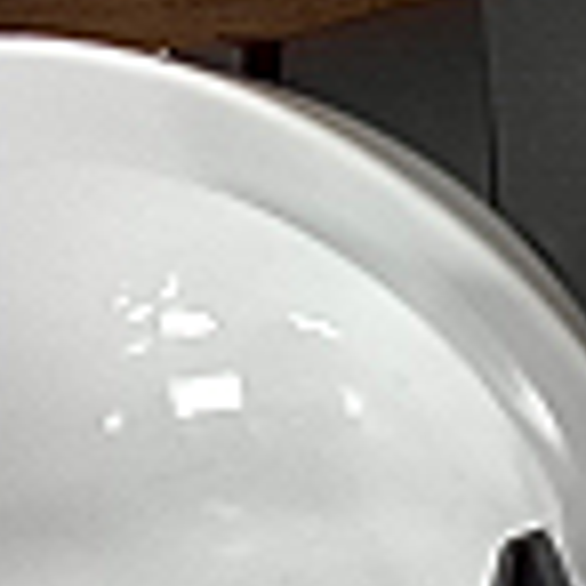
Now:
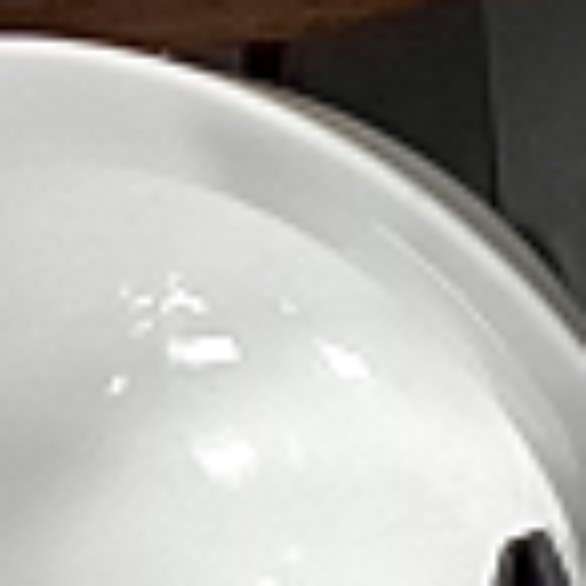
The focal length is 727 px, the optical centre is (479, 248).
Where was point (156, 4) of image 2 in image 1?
[154, 3]
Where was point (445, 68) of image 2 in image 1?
[444, 67]
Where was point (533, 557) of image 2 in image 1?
on the gripper
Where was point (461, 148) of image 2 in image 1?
[460, 147]
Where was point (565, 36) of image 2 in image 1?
[565, 35]
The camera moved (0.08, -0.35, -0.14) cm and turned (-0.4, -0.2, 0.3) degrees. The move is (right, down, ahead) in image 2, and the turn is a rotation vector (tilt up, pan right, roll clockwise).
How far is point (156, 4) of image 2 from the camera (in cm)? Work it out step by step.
Match in image 1: (154, 3)
Lens distortion: small
Corrected for the turn = (154, 3) rotated by (0.4, 0.2, -0.3) degrees = (155, -1)
Disparity in y = -1 − 4 = -5 px, too small to triangulate
Estimated depth ≈ 78.0 cm
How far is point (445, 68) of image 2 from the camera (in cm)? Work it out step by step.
Match in image 1: (444, 67)
Lens distortion: small
Corrected for the turn = (444, 67) rotated by (0.4, 0.2, -0.3) degrees = (446, 62)
Disparity in y = 62 − 68 = -6 px, too small to triangulate
Estimated depth ≈ 51.3 cm
